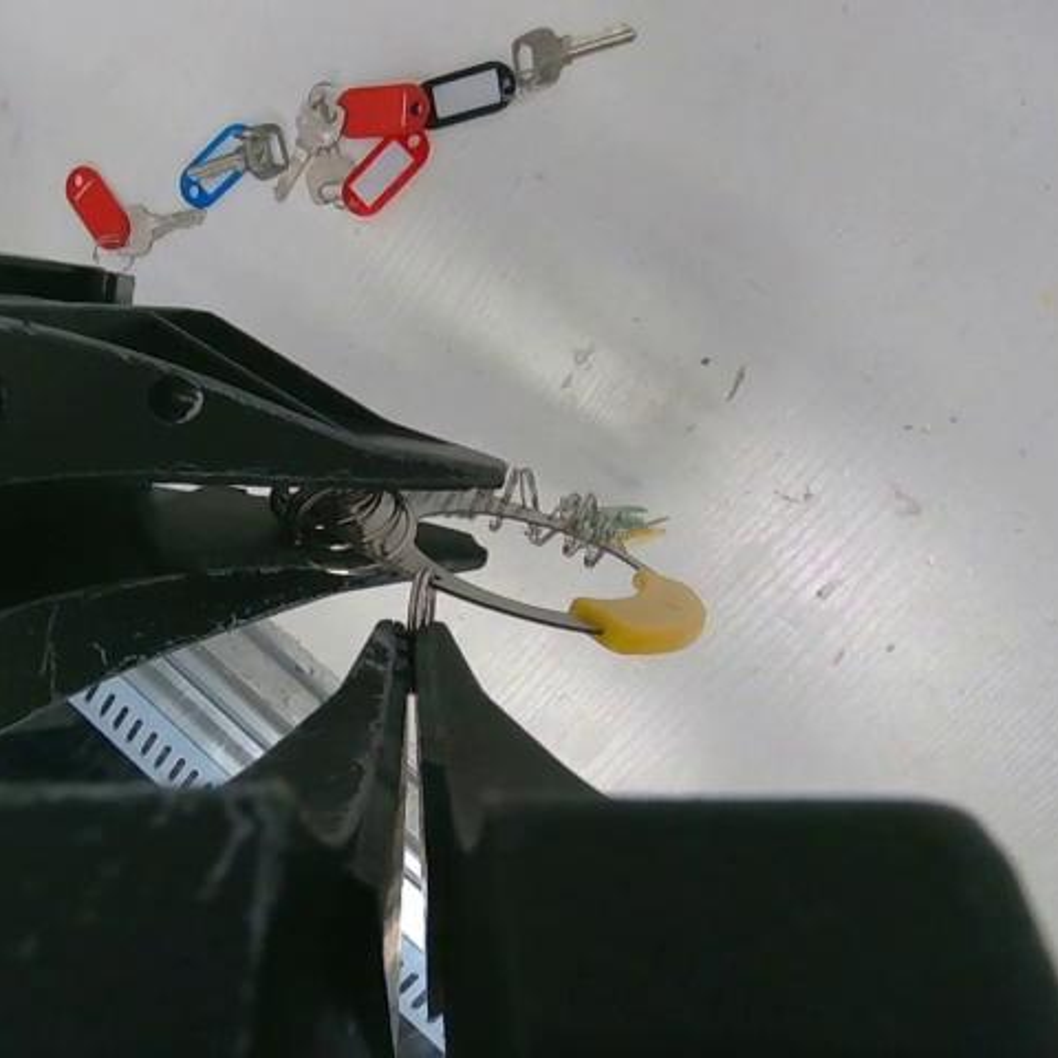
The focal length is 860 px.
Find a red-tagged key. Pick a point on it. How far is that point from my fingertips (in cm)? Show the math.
Where the fingertips would meet: at (413, 636), depth: about 14.9 cm
Red-tagged key: at (397, 159), depth: about 39.6 cm
Ahead = object depth - fingertip depth = 39.6 - 14.9 = 24.7 cm
Right of the fingertips: about -1.0 cm
Down from the fingertips: about -19.2 cm
Straight-line distance = sqrt(ahead^2 + right^2 + down^2) = sqrt(24.7^2 + (-1.0)^2 + (-19.2)^2) = 31.3 cm
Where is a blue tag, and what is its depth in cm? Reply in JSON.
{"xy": [201, 192], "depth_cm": 42.8}
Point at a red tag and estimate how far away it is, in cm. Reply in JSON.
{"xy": [93, 199], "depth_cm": 44.4}
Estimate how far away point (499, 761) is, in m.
0.085
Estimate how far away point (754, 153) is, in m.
0.355
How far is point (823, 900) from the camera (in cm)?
3.1
